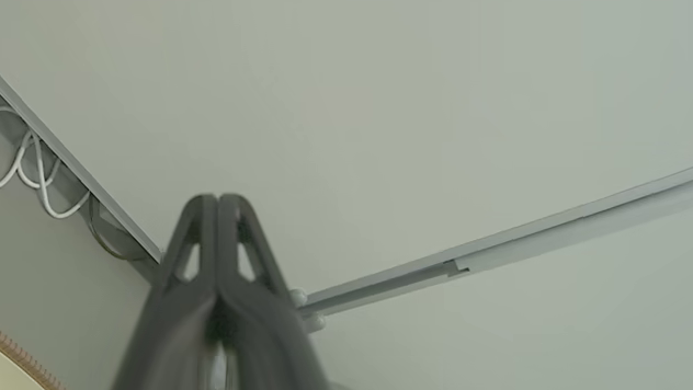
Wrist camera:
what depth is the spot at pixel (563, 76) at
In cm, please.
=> about 73 cm
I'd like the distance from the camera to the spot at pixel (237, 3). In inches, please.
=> about 24 in
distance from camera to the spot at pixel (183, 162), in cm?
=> about 74 cm
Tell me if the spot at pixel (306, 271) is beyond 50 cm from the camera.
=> yes
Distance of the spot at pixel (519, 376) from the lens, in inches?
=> about 45 in
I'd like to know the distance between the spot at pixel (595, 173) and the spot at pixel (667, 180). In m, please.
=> about 0.10 m
